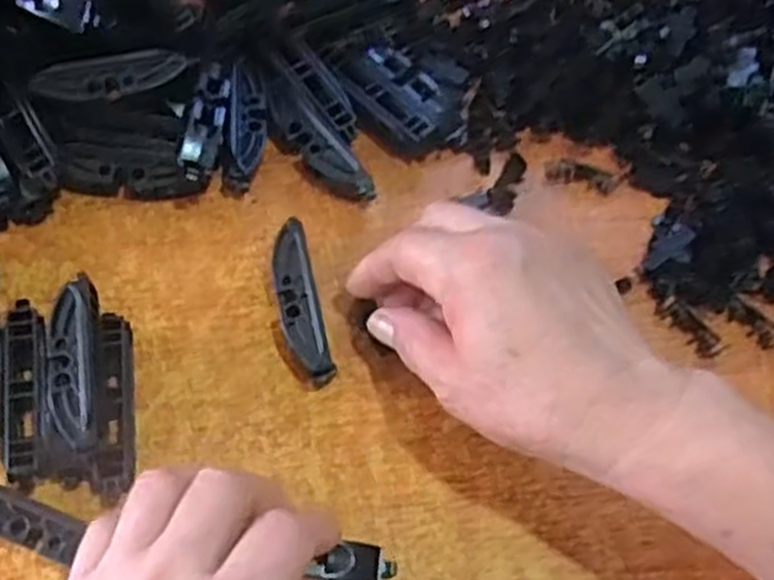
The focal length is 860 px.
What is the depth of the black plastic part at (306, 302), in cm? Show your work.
Edges: (282, 225), (319, 387)
Real size ≈ 7.5 cm
Apparent size = sqrt((319 - 282)^2 + (387 - 225)^2) = 166 px
Distance from the camera = focal length * real size / apparent size = 860 * 7.5 / 166 = 38.9 cm
